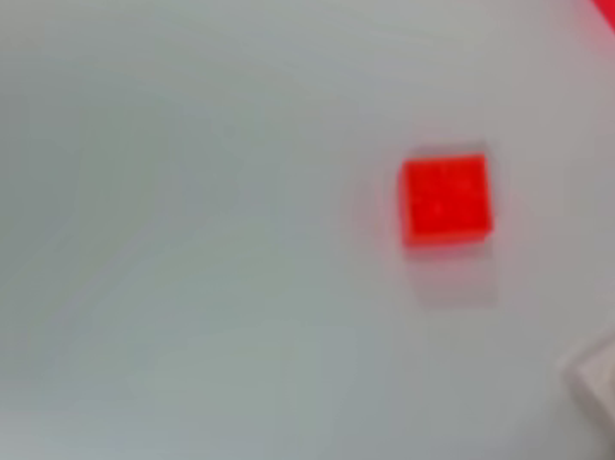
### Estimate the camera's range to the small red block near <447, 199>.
20.9 cm

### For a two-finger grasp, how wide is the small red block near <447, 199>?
1.8 cm

